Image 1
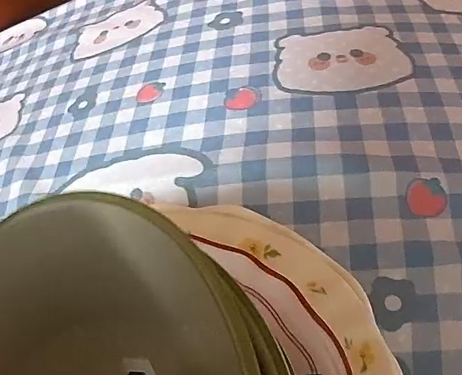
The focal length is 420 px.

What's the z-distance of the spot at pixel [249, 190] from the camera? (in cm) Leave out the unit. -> 24.6
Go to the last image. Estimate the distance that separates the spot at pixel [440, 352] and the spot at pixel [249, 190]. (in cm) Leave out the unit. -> 13.8
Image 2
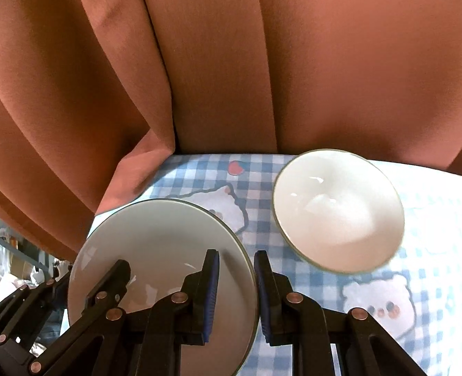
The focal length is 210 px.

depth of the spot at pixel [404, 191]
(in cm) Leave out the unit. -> 23.2
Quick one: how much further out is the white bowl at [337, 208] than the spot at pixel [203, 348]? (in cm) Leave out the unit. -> 10.1
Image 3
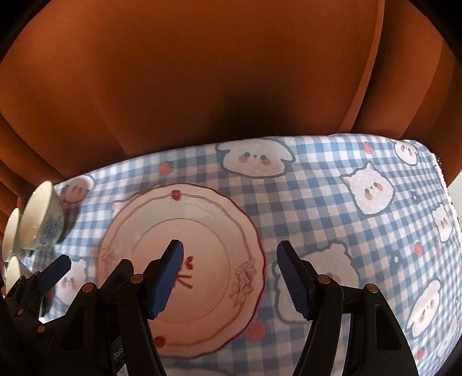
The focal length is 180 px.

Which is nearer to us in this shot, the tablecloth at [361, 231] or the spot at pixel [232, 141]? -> tablecloth at [361, 231]
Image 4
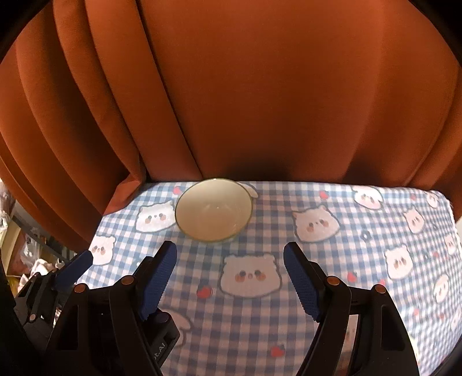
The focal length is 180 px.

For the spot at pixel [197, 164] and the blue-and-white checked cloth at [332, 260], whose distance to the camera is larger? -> spot at pixel [197, 164]
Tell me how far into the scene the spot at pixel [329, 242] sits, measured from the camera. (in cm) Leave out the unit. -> 29.1
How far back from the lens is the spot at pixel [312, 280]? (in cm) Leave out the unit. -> 7.4
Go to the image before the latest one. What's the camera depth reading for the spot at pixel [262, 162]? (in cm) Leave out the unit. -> 23.8
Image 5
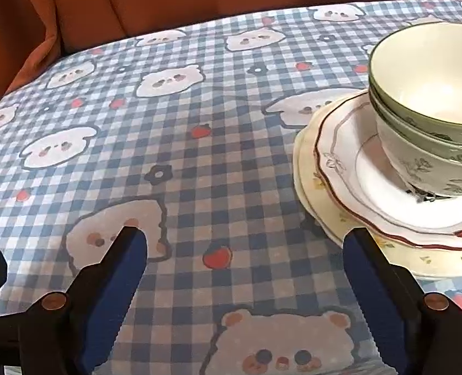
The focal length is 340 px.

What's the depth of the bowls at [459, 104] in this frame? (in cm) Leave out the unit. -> 20.3
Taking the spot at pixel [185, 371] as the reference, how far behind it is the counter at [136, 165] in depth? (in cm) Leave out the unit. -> 14.5
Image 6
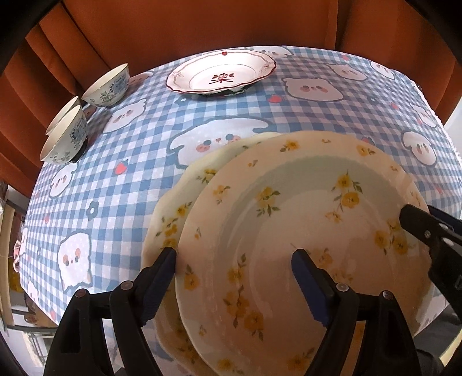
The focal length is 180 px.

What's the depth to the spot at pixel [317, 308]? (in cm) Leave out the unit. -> 6.6
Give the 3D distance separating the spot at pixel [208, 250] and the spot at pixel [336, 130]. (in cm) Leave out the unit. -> 20.0
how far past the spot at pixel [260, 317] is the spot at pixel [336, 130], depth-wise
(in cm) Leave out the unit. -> 7.4
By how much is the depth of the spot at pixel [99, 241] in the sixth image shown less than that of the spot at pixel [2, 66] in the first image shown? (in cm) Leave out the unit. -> 28.3
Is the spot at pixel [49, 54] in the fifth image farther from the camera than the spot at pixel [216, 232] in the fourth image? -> Yes
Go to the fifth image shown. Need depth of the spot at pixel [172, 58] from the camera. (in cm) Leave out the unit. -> 51.3
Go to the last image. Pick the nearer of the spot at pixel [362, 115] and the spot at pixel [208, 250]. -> spot at pixel [208, 250]
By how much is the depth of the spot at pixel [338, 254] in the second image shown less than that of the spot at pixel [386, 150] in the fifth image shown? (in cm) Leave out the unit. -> 3.4
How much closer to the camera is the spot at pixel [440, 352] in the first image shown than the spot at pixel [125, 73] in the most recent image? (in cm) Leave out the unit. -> 6.9
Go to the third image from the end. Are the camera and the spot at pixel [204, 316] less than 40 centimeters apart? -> Yes
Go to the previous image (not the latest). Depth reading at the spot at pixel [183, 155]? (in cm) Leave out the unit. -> 34.5
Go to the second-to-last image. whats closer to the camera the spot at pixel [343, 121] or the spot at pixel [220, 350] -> spot at pixel [220, 350]
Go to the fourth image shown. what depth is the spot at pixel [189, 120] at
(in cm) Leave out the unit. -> 28.2
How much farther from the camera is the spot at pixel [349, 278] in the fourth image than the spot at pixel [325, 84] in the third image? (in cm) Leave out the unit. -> 6.7
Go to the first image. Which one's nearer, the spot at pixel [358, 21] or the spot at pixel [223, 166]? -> spot at pixel [223, 166]
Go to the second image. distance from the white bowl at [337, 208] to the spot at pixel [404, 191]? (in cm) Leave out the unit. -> 14.3
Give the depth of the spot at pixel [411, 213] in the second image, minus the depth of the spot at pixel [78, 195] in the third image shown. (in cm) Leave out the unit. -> -3.4
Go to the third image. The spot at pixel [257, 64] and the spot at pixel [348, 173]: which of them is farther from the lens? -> spot at pixel [348, 173]
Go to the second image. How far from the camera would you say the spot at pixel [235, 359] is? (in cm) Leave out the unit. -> 8.0
